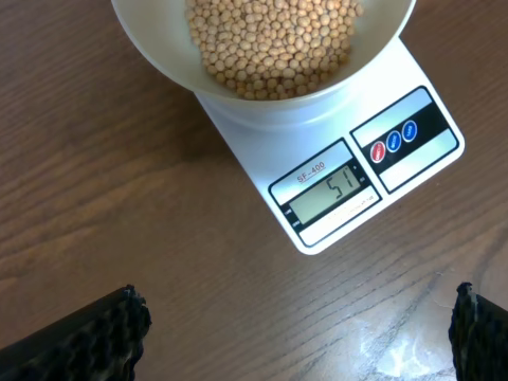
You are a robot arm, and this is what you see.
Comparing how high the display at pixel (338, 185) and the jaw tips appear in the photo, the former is higher.
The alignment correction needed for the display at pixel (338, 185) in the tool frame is 27 mm to the right and 36 mm down.
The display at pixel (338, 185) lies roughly 165 mm from the fingertips.
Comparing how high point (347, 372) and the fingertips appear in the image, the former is lower.
